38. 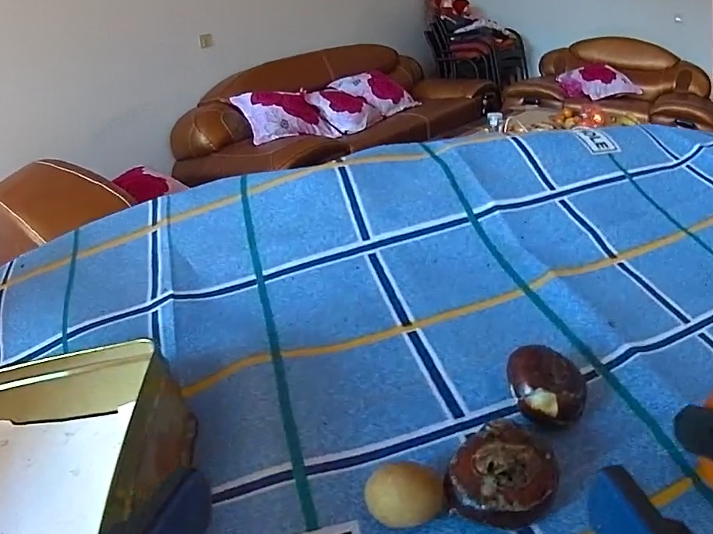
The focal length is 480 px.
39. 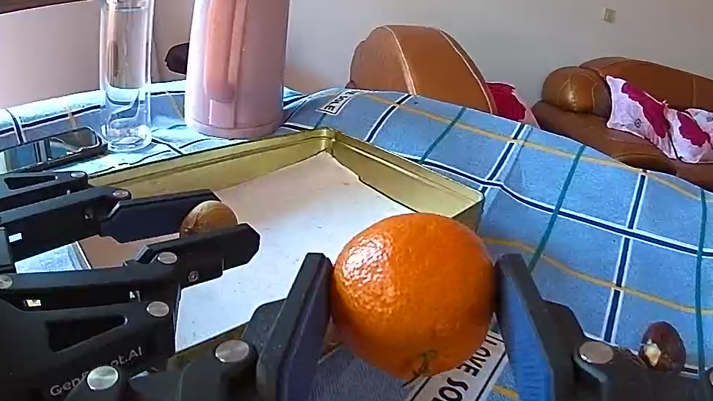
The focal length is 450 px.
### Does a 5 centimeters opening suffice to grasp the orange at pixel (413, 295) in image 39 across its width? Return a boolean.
true

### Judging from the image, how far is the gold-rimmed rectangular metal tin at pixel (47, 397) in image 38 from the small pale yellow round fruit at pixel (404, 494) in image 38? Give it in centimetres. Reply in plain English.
distance from the gold-rimmed rectangular metal tin at pixel (47, 397) in image 38 to the small pale yellow round fruit at pixel (404, 494) in image 38 is roughly 21.9 centimeters

